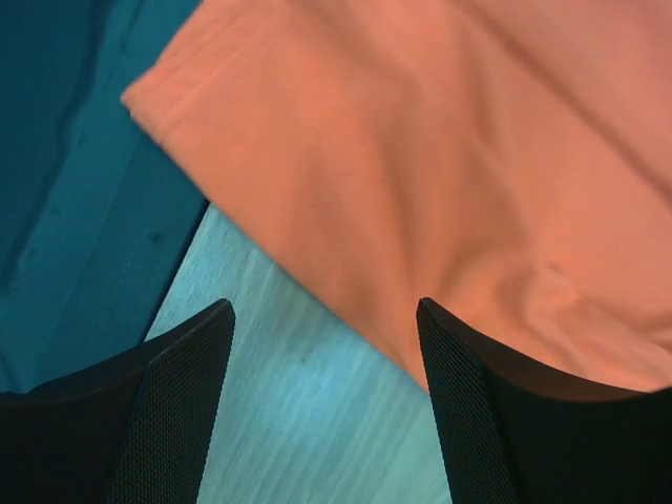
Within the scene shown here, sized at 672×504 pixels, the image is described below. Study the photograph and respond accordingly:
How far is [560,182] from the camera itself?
8.05 inches

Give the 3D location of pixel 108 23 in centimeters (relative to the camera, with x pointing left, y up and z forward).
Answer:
(9.9, 10.0, 17.7)

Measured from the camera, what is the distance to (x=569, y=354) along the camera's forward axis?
0.218m

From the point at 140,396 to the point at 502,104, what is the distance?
0.631 ft

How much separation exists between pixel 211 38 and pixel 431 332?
15.5cm

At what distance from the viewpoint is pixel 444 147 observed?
198 millimetres

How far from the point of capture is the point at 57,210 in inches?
7.36

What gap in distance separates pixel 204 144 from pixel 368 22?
0.093 m

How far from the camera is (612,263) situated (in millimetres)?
213

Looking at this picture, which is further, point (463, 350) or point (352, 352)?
point (352, 352)

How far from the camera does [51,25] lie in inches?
6.90

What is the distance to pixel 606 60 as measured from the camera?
7.77 inches

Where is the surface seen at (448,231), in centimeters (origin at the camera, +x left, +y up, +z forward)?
(-5.4, 1.2, 20.3)

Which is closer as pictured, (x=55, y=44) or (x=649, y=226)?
(x=55, y=44)

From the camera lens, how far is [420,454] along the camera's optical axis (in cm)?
22.0

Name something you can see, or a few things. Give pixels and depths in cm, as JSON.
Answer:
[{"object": "cloth", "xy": [420, 158], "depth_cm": 19.7}]

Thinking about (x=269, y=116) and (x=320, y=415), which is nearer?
(x=269, y=116)

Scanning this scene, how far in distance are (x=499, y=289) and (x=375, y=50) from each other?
130 mm
